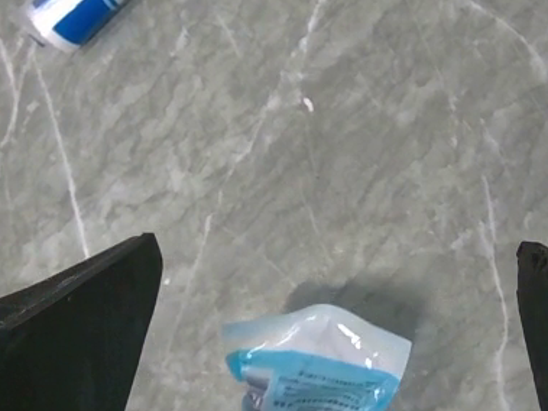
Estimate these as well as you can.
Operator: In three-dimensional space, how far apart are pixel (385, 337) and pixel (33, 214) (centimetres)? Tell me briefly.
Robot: About 22.9 cm.
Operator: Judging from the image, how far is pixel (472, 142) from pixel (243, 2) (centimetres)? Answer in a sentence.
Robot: That's roughly 14.7 cm.
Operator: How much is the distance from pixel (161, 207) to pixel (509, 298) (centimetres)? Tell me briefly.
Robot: approx 19.8 cm
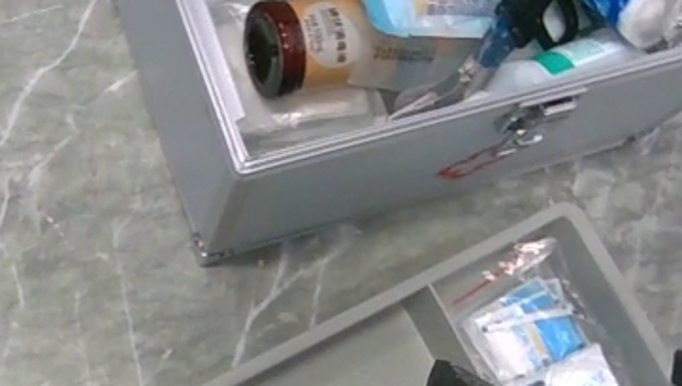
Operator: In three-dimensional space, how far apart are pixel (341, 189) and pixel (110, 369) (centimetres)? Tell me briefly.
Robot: About 13.2 cm.
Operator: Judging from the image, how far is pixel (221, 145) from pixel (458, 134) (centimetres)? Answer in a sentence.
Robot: That's roughly 9.5 cm.
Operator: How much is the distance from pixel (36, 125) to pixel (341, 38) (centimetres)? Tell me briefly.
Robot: approx 15.1 cm
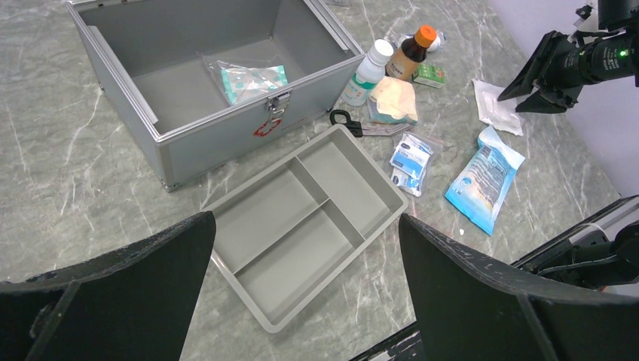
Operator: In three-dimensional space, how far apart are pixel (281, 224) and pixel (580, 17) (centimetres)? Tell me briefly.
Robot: About 56.7 cm.
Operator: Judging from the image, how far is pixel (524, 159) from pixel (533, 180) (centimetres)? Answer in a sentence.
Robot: That's roughly 5.0 cm.
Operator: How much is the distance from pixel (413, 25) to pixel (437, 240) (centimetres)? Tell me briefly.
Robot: approx 64.2 cm
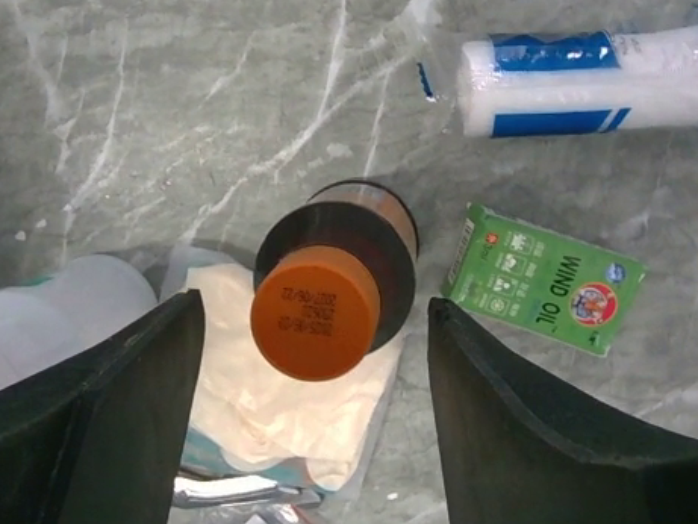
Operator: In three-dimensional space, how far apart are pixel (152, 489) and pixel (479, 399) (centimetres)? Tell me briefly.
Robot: About 5.7 cm.
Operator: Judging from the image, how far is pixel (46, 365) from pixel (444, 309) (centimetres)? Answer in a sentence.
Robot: That's roughly 11.7 cm.
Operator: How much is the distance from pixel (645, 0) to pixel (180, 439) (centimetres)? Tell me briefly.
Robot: approx 19.7 cm
